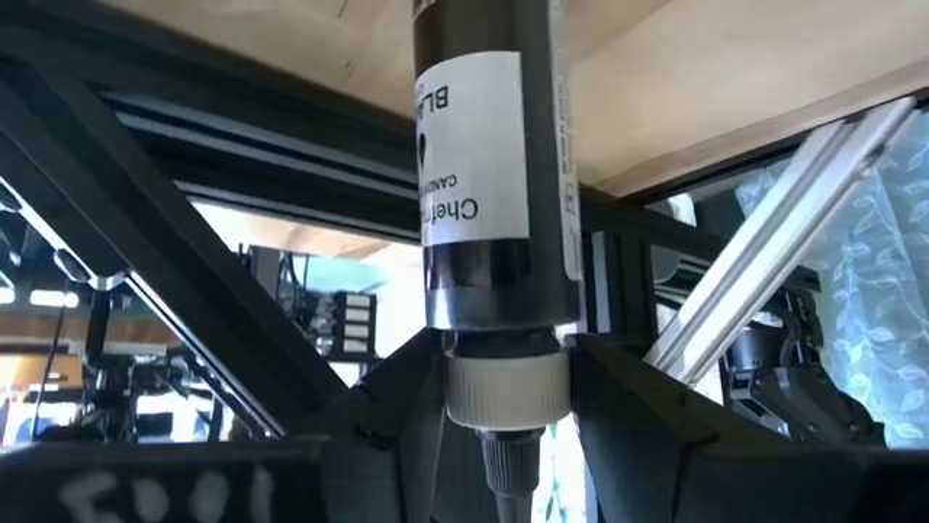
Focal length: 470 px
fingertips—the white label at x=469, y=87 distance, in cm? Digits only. 5.8
